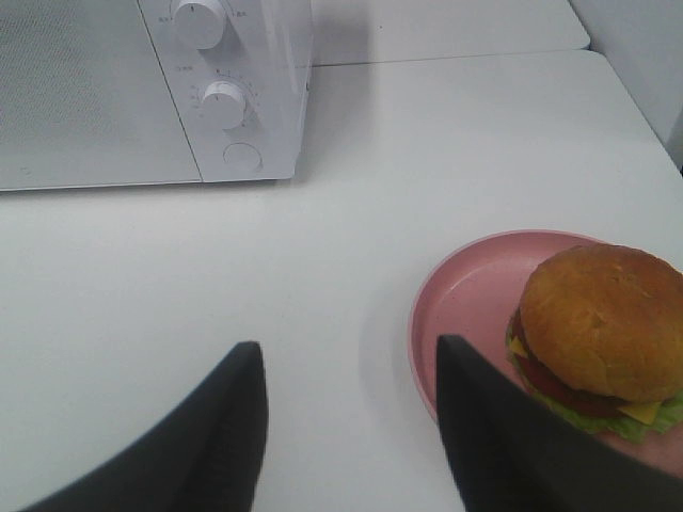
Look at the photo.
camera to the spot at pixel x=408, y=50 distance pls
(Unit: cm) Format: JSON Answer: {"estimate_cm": 70.4}
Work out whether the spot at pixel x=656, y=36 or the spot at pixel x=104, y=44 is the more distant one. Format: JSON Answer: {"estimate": "spot at pixel x=656, y=36"}
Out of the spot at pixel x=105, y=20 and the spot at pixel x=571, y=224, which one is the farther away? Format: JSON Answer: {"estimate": "spot at pixel x=571, y=224"}
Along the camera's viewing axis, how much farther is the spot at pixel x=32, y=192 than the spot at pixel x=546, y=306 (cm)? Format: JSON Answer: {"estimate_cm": 23.6}
